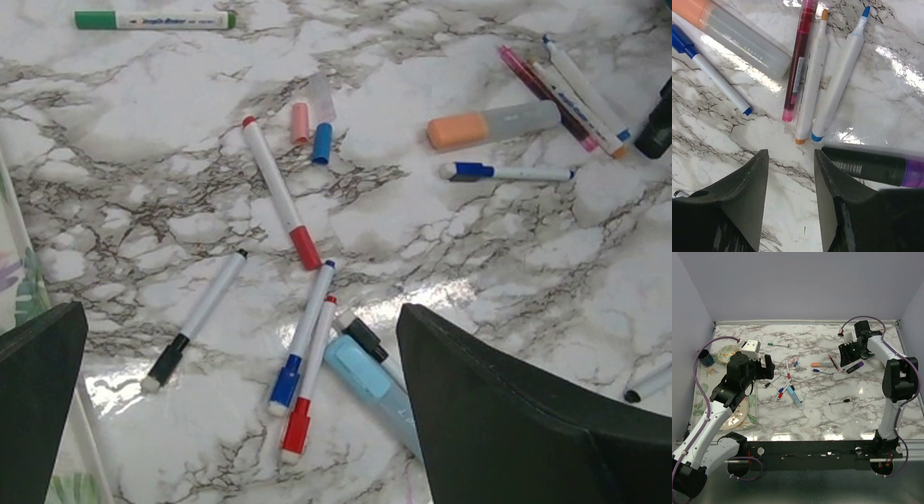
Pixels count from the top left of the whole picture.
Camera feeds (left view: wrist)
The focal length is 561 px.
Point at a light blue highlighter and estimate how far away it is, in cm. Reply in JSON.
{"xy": [373, 386], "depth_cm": 35.9}
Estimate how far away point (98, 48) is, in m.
0.42
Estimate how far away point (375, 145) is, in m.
0.43
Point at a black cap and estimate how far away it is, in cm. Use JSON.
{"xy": [167, 361], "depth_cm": 35.0}
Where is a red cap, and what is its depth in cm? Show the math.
Pixel: (296, 428)
Endpoints: (291, 452), (305, 399)
Size in the image = sqrt((305 - 291)**2 + (452 - 399)**2) = 55 px
True size ~ 3.4 cm
Depth = focal length * true size / size in the image = 561 * 3.4 / 55 = 34.7 cm
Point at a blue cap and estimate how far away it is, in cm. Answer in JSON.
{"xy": [286, 386], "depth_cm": 35.5}
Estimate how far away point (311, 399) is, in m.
0.37
